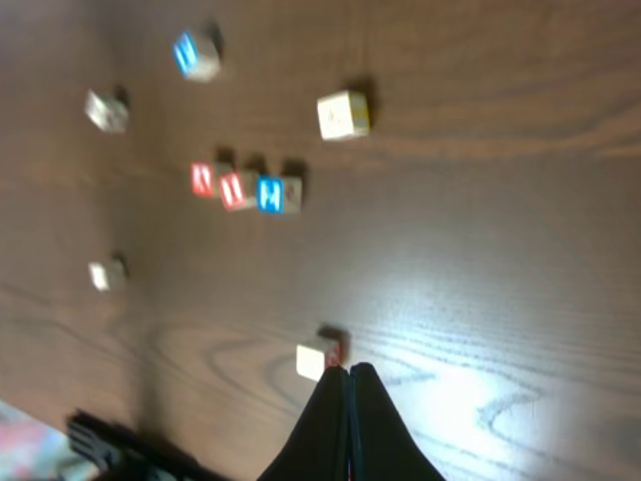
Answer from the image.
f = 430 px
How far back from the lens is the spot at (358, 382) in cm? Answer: It's roughly 8.3 centimetres from the lens.
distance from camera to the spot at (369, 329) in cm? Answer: Close to 40.1 centimetres.
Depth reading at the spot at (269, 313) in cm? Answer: Looks like 46.9 centimetres.
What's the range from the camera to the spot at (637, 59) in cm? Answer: It's about 25.6 centimetres away.
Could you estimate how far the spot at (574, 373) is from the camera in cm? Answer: That's 30.6 centimetres.
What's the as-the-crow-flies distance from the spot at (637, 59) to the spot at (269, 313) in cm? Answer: Straight line: 38.0 centimetres.
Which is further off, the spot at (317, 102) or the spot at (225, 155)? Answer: The spot at (225, 155) is the more distant one.
